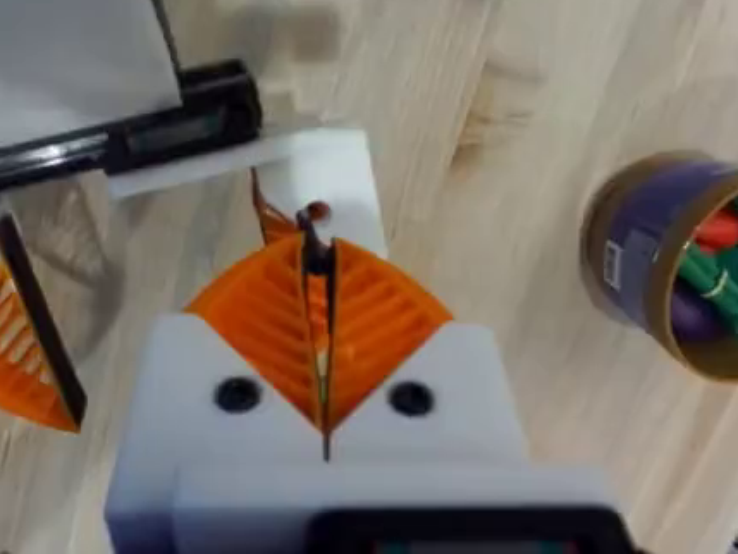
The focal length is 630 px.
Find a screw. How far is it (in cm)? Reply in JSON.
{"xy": [410, 396], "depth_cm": 14.5}
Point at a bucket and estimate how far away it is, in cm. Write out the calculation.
Pixel: (663, 195)
Opposite edges: (696, 370), (735, 164)
Span in the image = √((735 − 696)² + (370 − 164)²) = 210 px
True span ≈ 13.7 cm
Distance = focal length × true span ÷ span in the image = 630 × 13.7 ÷ 210 = 41.1 cm
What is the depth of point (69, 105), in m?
0.169
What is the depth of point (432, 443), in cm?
12.8
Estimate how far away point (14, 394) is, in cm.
23.9
